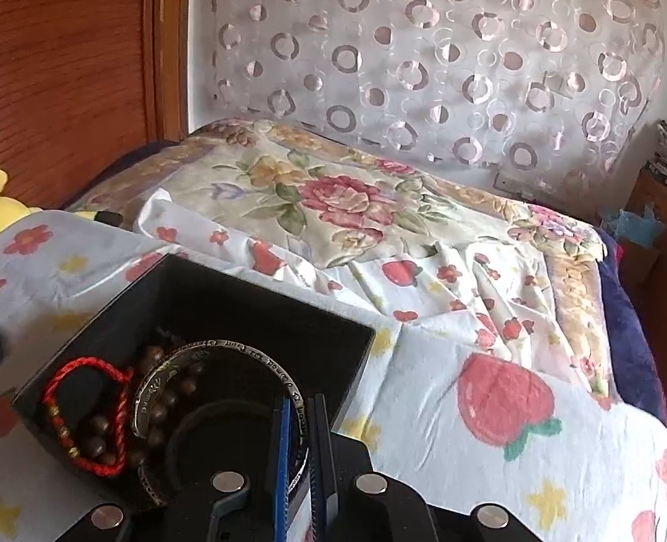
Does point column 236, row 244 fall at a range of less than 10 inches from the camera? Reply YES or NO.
NO

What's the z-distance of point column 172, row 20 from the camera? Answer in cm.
161 centimetres, roughly.

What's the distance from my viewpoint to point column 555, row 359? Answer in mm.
It's about 585 millimetres away.

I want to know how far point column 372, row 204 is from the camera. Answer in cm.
Its depth is about 101 centimetres.

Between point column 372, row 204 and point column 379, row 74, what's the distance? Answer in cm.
I'd say 107 centimetres.

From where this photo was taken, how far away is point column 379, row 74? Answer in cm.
172 centimetres, roughly.

